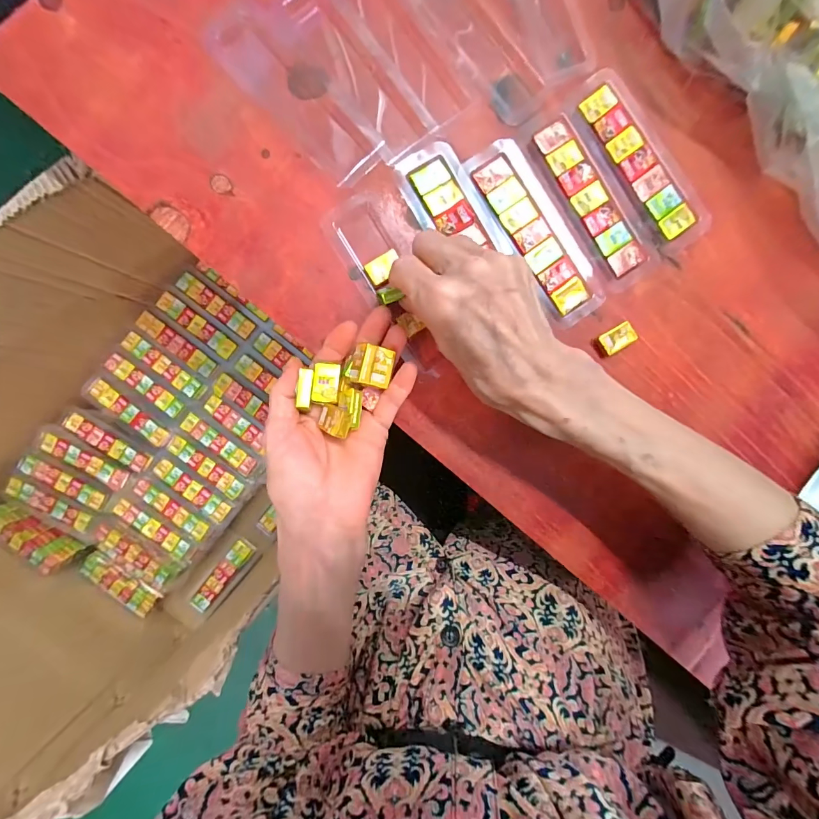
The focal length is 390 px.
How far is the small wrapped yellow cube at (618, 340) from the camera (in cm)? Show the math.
Edges: (601, 349), (634, 329)
Real size ≈ 2.9 cm
Size in the image = sqrt((634 - 601)^2 + (349 - 329)^2) = 39 px
Distance from the camera = focal length * real size / size in the image = 390 * 2.9 / 39 = 29.0 cm
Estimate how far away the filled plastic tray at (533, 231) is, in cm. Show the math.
Edges: (485, 151), (587, 314)
Real size ≈ 13.9 cm
Size in the image = sqrt((587 - 485)^2 + (314 - 151)^2) = 192 px
Distance from the camera = focal length * real size / size in the image = 390 * 13.9 / 192 = 28.2 cm
